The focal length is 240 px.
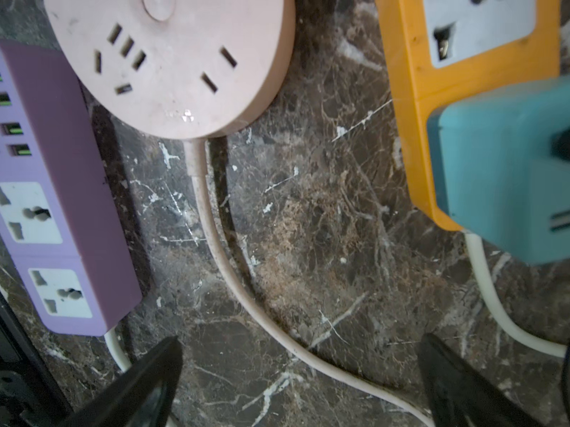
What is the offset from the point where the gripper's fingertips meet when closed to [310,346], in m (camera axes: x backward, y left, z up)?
(-0.083, -0.015, -0.043)

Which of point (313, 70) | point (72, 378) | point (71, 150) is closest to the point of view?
point (313, 70)

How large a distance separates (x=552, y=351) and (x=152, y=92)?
0.865 feet

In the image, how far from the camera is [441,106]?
8.5cm

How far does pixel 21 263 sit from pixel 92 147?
0.079m

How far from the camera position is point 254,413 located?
0.697 feet

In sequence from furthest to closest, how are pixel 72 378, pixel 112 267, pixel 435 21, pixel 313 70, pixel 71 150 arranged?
pixel 72 378
pixel 112 267
pixel 71 150
pixel 313 70
pixel 435 21

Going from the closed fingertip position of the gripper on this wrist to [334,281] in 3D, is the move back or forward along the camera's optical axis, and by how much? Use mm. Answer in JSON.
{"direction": "forward", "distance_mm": 61}

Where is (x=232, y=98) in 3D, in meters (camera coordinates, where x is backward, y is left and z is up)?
(-0.102, 0.022, 0.046)

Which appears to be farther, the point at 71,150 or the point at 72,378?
the point at 72,378

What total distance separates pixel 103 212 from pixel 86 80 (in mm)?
76

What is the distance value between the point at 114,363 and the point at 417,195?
0.902 ft

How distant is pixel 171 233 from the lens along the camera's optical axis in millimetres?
166

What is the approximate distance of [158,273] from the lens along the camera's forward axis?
179 mm

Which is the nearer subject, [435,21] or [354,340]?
[435,21]

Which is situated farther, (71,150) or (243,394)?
(243,394)

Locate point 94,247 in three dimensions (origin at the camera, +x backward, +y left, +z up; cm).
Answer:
(-15.2, 11.5, -1.9)

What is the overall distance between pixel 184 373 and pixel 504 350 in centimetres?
24.4

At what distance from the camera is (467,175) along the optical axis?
0.069 meters

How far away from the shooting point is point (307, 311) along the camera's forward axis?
0.167 metres

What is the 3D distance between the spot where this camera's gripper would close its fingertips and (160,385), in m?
0.049

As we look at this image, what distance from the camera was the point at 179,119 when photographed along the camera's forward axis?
0.358 feet

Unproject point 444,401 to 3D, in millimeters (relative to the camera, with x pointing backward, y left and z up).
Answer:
(-76, -53, -59)

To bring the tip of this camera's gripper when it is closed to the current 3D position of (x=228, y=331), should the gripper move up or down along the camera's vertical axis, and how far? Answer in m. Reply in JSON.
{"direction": "down", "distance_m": 0.035}

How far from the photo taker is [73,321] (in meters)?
0.164

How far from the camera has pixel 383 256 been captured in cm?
14.5

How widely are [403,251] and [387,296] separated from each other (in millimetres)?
33
